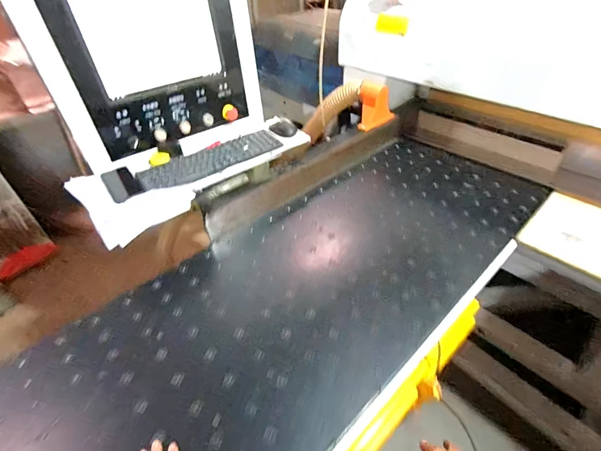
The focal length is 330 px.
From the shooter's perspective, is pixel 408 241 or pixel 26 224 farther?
pixel 26 224

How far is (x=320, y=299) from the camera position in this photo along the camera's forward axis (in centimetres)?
79.7

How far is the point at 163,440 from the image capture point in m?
0.584

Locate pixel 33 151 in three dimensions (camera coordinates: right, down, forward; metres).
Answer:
(-1.642, -0.457, 2.095)

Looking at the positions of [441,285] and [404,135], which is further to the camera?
[404,135]

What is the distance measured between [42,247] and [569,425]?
9.746 feet

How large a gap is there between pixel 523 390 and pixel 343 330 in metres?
1.339

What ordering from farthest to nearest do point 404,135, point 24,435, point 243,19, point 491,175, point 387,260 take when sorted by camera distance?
point 404,135 → point 491,175 → point 243,19 → point 387,260 → point 24,435

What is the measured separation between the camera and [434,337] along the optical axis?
71.9 centimetres

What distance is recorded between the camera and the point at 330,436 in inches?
22.58

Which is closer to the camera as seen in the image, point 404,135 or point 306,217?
point 306,217

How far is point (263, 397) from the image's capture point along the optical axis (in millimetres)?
631

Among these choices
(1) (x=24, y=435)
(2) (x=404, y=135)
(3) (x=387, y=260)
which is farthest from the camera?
(2) (x=404, y=135)

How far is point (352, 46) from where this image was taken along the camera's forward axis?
50.90 inches

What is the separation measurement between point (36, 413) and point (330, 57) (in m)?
1.456

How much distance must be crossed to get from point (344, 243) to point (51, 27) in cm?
87.5

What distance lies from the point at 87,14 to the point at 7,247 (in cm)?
191.9

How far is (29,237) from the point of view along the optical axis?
213.4 centimetres

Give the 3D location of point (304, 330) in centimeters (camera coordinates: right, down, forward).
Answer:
(1.1, 23.4, 73.4)

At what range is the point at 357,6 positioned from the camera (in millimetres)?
1214

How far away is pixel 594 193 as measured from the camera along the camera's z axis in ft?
3.938

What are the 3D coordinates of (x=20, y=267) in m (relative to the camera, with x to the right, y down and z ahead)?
(-1.735, 0.264, 2.116)

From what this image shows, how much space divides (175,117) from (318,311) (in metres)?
0.729
